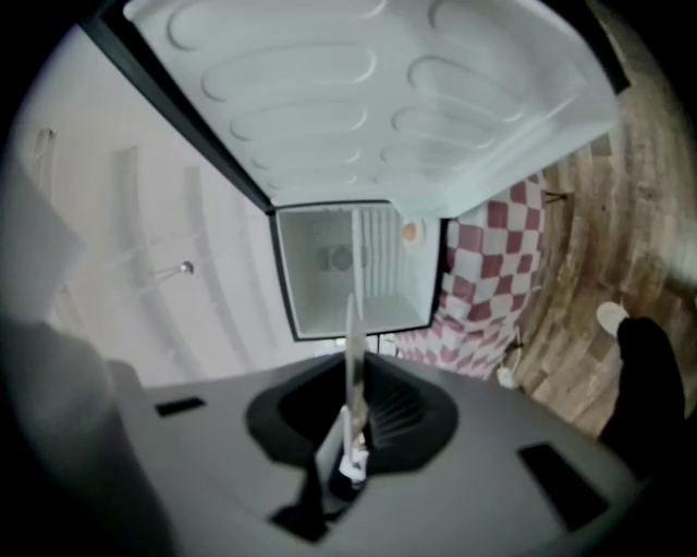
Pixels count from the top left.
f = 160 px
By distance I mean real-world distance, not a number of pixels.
the spot at pixel <459, 325>–the spot at pixel <332, 200> distance	18.0 in.
the spot at pixel <332, 200>/the spot at pixel <484, 304> farther from lens	The spot at pixel <484, 304>.
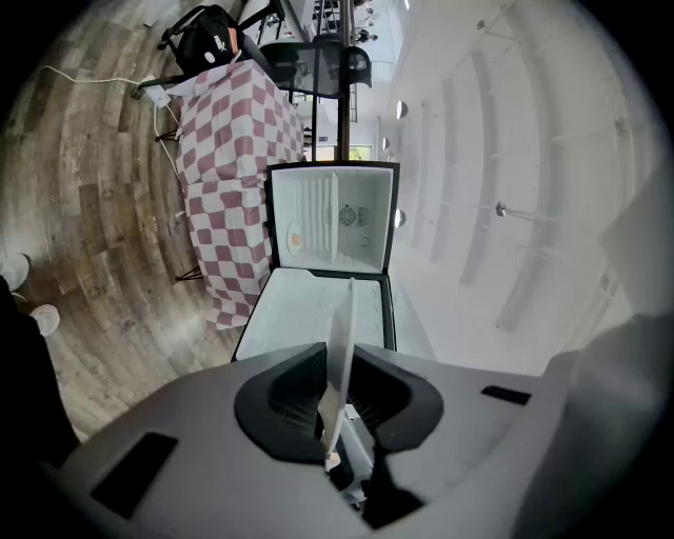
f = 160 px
the spot at pixel <261, 211>–the spot at pixel <214, 264> distance	12.0 in.
the spot at pixel <261, 211>/the spot at pixel <310, 339> farther from lens	The spot at pixel <261, 211>.
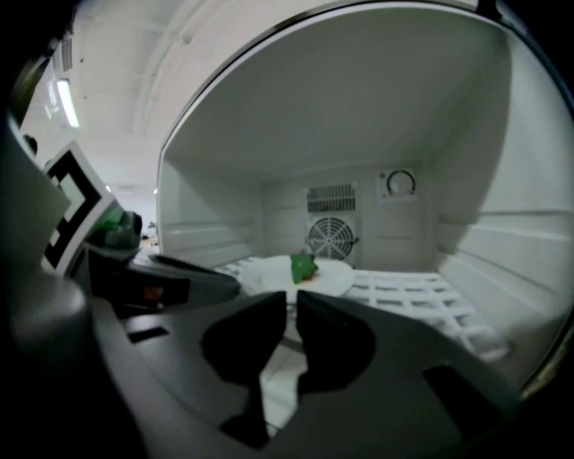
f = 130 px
the spot at pixel <386, 289>–the spot at pixel <217, 132> distance	10.3 in.
the spot at pixel <284, 220>/the spot at pixel <287, 163> farther from lens	The spot at pixel <284, 220>.
